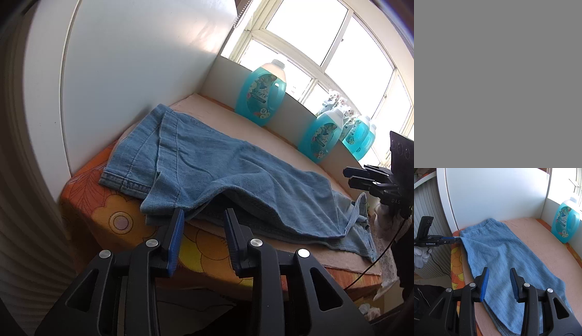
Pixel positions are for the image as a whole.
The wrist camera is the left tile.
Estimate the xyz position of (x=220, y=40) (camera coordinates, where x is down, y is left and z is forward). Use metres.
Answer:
(-0.498, -0.064, 0.449)

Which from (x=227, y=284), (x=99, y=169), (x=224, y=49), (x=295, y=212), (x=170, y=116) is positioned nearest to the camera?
(x=227, y=284)

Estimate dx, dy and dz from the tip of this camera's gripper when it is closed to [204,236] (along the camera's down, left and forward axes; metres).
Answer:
(0.036, 0.000, 0.037)

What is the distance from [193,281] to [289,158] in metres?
0.44

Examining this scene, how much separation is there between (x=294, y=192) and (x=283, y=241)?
132 mm

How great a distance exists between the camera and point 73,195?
0.13 meters

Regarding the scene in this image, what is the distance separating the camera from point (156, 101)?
1.004 ft

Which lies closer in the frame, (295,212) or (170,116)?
(295,212)

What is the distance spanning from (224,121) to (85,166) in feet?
1.19

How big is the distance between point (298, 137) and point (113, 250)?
30.65 inches

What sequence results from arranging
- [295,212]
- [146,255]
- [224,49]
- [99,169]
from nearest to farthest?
[146,255], [99,169], [295,212], [224,49]

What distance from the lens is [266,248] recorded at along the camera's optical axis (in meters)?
0.07

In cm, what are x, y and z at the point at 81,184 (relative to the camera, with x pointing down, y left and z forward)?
(1.4, 14.1, 14.4)

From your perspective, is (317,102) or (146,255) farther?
(317,102)

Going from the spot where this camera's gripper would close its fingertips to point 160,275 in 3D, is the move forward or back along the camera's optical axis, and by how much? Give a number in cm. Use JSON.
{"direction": "back", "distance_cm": 6.7}

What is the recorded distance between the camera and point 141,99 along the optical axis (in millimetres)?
243

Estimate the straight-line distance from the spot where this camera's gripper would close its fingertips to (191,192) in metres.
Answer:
0.06

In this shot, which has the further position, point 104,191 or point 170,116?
point 170,116

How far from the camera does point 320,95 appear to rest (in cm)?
98.9

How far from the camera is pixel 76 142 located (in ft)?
0.44

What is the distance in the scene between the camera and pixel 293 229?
19.2 cm

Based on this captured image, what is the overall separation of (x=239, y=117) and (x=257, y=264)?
515 millimetres

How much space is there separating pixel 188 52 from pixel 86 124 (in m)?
0.29

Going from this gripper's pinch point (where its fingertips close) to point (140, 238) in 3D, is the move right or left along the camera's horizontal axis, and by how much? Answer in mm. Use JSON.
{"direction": "left", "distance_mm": 61}

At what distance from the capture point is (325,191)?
334 millimetres

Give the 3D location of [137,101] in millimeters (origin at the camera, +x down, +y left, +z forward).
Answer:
(-120, 112, 233)

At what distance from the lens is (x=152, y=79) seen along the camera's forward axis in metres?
0.24
